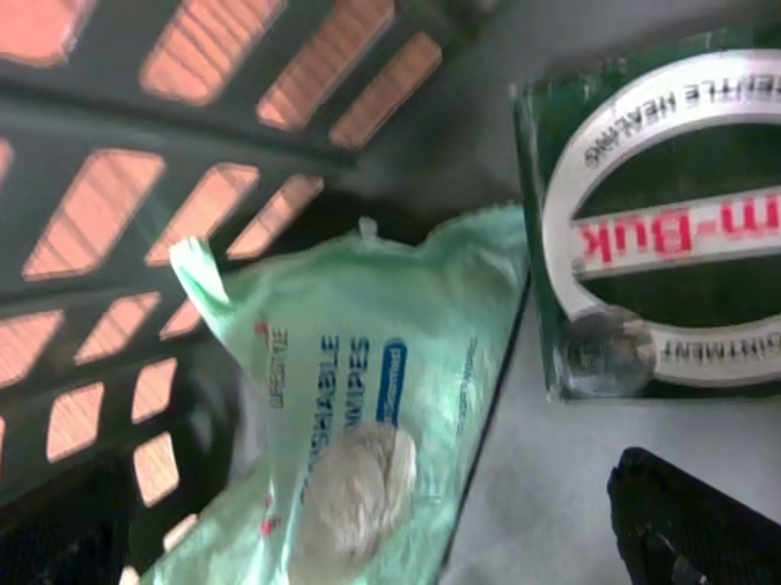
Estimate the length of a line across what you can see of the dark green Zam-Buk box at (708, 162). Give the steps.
Physical size ≈ 6.1 cm
Edges: (696, 36), (732, 395)
Size in the image = √((732 - 696)² + (395 - 36)²) = 361 px
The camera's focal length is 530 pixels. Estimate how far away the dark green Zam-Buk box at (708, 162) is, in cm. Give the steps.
Distance from the camera = focal length · physical size / size in the image = 530 · 6.1 / 361 = 9.0 cm
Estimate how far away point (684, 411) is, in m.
0.12
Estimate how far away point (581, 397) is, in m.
0.10
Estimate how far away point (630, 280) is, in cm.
9.4
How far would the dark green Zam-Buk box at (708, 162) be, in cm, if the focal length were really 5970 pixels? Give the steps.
Distance from the camera = focal length · physical size / size in the image = 5970 · 6.1 / 361 = 100.9 cm
